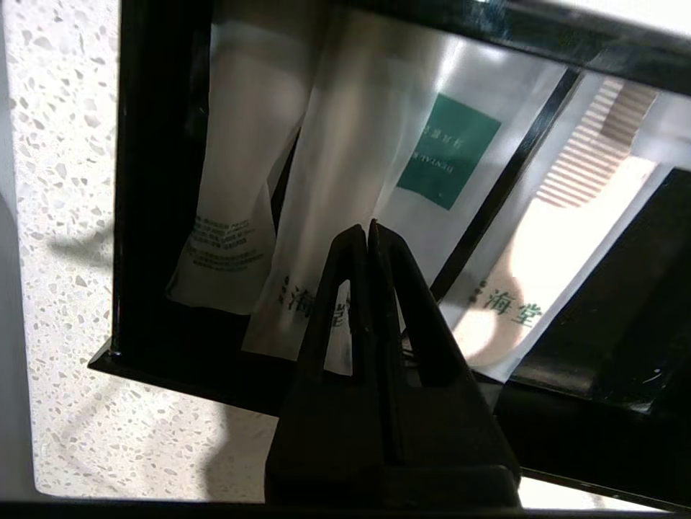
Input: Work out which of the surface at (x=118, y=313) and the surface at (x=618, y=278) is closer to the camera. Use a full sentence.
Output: Of the surface at (x=118, y=313) and the surface at (x=618, y=278), nearest the camera position is the surface at (x=118, y=313).
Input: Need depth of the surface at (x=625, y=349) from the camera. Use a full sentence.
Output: In camera coordinates, the surface at (x=625, y=349) has a depth of 7 inches.
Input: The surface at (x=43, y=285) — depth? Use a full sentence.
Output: Measured from the camera, the surface at (x=43, y=285) is 8 inches away.
